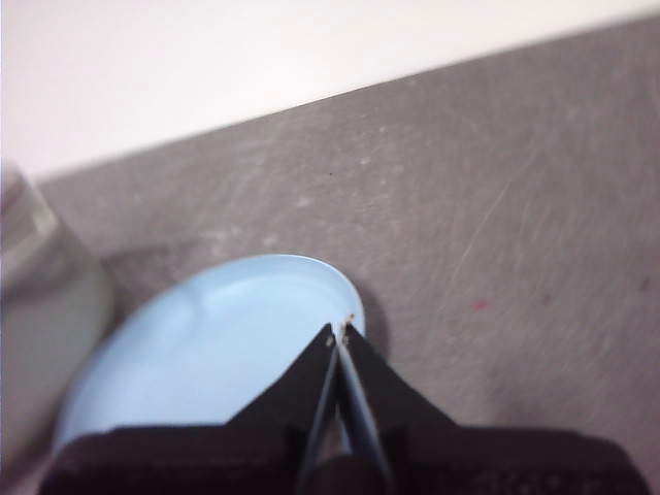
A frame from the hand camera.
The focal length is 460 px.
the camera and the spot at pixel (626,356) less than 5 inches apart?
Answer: no
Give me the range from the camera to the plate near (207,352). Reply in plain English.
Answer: From the lens, the plate near (207,352) is about 13.1 inches away.
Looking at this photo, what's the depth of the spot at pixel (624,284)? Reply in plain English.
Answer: Along the camera's viewing axis, the spot at pixel (624,284) is 10.5 inches out.
